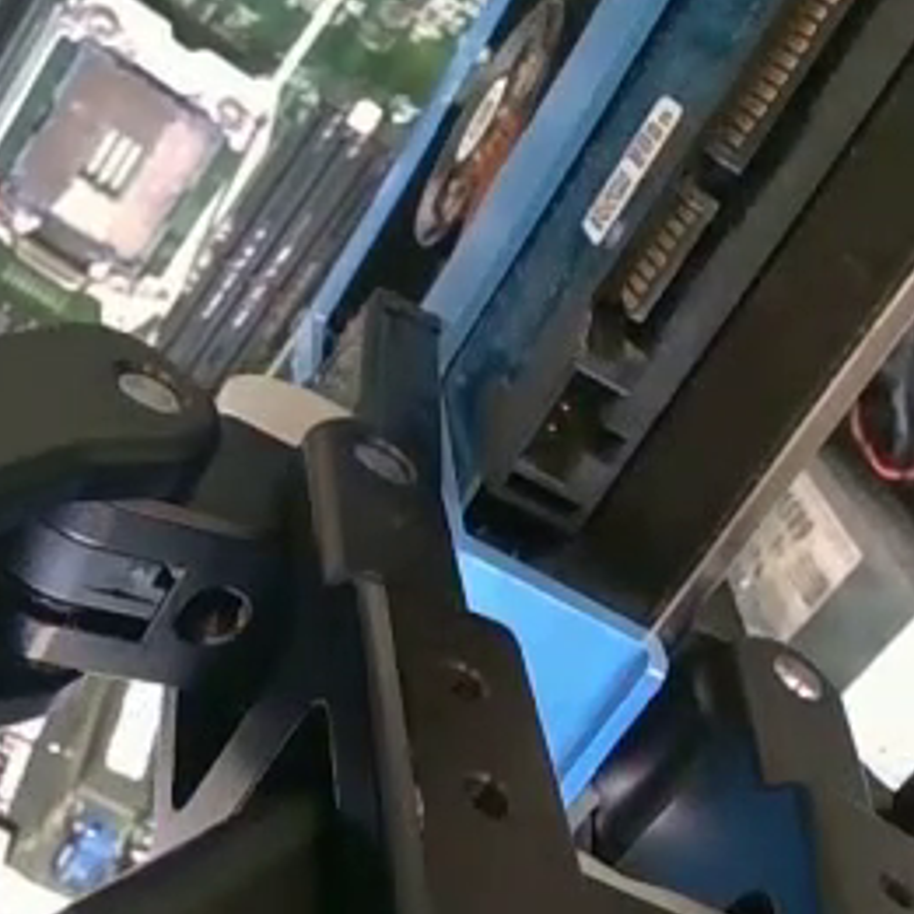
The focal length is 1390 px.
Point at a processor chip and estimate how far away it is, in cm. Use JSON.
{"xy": [117, 152], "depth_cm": 45.8}
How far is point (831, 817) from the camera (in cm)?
10.1
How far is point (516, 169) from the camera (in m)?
0.16
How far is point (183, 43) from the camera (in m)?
0.45
